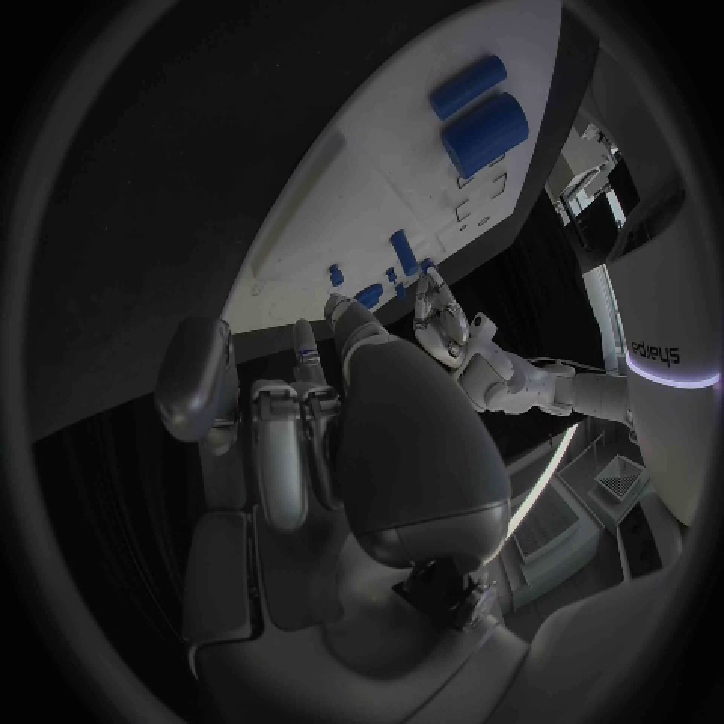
How far apart, point to point, are the spot at pixel column 231, row 255 and the spot at pixel column 388, row 222?
A. 3 inches
B. 5 inches
-> B. 5 inches
which one closer to camera, the spot at pixel column 510, row 252 or the spot at pixel column 388, row 222?
A. the spot at pixel column 388, row 222
B. the spot at pixel column 510, row 252
-> A. the spot at pixel column 388, row 222
Who's farther from the camera here, the spot at pixel column 403, row 284 or the spot at pixel column 219, row 190?
A. the spot at pixel column 219, row 190
B. the spot at pixel column 403, row 284
-> B. the spot at pixel column 403, row 284
How far does the spot at pixel column 231, row 255 lie from the point of view of this shot?
A. 12 inches
B. 5 inches
C. 25 inches
D. 2 inches
-> B. 5 inches
What's the 3D distance the spot at pixel column 376, row 183 to the spot at pixel column 510, row 252?
A. 125 inches
B. 62 inches
-> B. 62 inches
If I'm looking through this camera, how far away is the spot at pixel column 376, row 183?
A. 5 inches
B. 2 inches
-> A. 5 inches
Please tell me the depth of the spot at pixel column 288, row 186 as seen from the camera.
A. 6 inches
B. 4 inches
-> B. 4 inches
